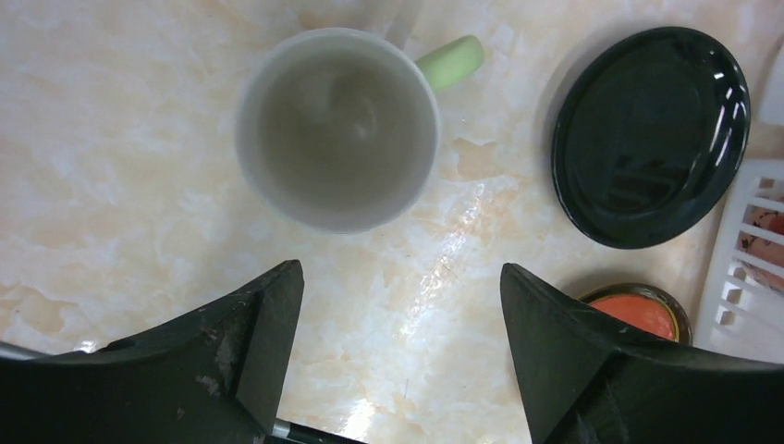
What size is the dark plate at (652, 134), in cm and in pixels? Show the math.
Physical size ≈ 14.8 cm
Edge pixels: (580, 229), (720, 43)
Apparent size = √((720 - 580)² + (229 - 43)²) = 233 px
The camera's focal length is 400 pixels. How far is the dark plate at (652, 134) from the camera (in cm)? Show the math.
Depth = focal length × physical size / apparent size = 400 × 14.8 / 233 = 25.4 cm
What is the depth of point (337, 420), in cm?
31.8
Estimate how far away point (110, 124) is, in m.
0.233
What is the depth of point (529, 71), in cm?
26.4
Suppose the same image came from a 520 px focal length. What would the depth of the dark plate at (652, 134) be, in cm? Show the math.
Depth = focal length × physical size / apparent size = 520 × 14.8 / 233 = 33.0 cm
